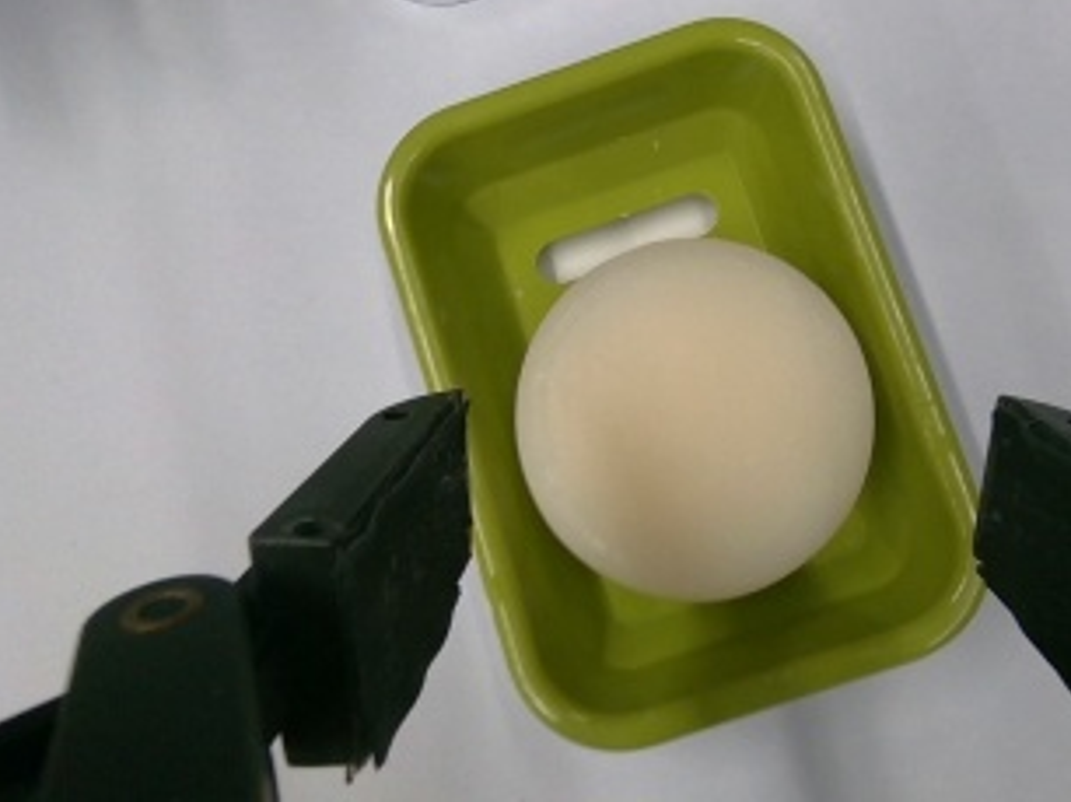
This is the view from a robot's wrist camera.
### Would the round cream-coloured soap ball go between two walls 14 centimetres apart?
Yes.

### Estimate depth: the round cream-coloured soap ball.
13.1 centimetres.

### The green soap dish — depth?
16.7 centimetres.

